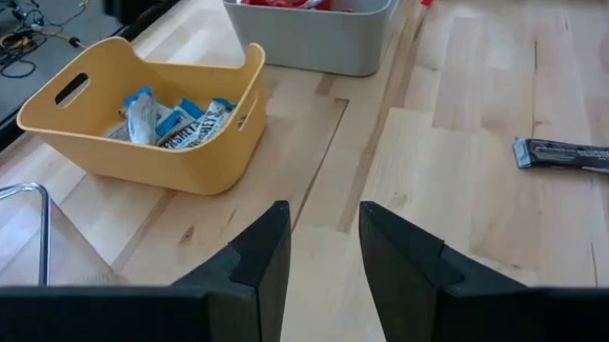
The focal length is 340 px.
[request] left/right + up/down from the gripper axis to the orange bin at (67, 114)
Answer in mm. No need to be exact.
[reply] left 238 / down 21
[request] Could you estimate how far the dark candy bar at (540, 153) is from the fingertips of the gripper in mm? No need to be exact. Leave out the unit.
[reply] 268
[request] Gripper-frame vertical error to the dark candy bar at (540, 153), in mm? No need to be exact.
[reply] down 41
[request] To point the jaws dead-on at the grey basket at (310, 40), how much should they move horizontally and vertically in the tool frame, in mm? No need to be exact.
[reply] right 7 / up 46
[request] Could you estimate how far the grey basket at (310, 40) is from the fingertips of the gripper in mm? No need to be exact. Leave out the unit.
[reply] 303
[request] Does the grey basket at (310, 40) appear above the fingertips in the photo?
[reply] yes
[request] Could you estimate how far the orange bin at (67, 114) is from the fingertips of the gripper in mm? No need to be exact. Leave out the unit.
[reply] 335
